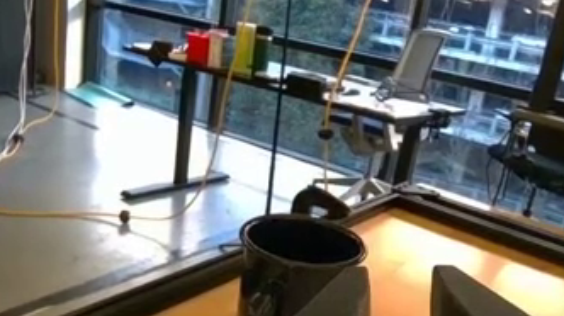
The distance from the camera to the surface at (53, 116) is 4.1 meters.
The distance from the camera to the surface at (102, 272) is 2.2 meters.
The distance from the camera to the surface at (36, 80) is 4.3 meters.
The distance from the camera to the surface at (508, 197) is 3.0 meters.
